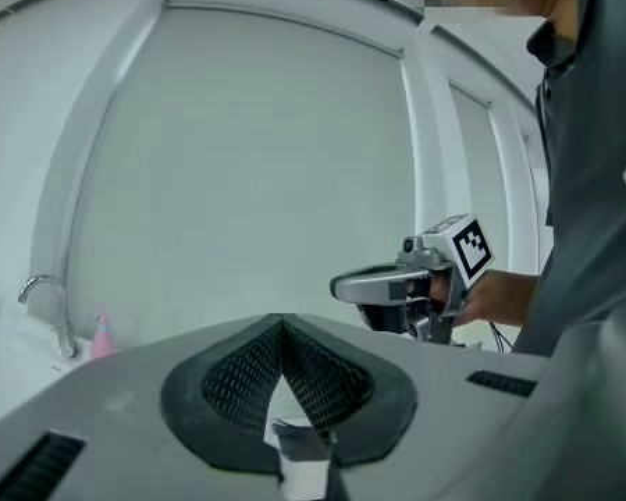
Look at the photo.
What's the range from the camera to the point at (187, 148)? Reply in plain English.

The distance between the lens and the point at (187, 148) is 0.659 m.

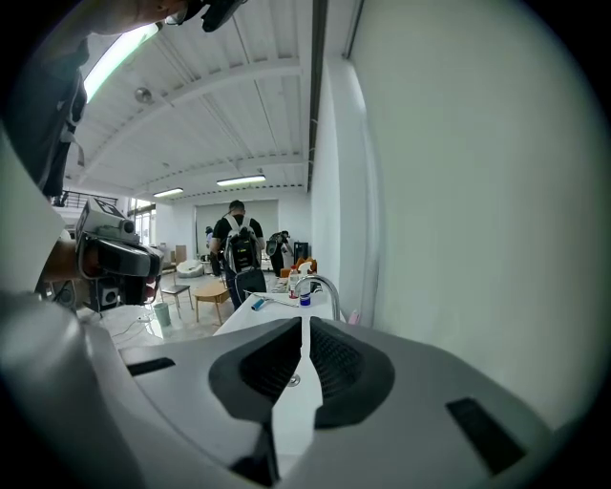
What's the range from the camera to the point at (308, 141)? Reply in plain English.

The distance between the lens and the point at (308, 141) is 1.993 m.

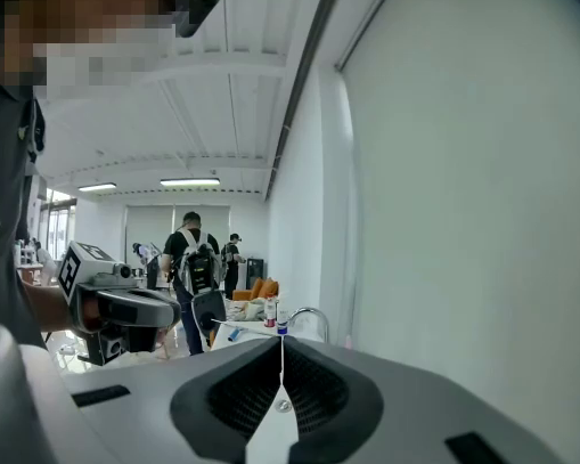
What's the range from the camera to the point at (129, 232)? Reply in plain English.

The distance between the lens and the point at (129, 232) is 3.432 m.

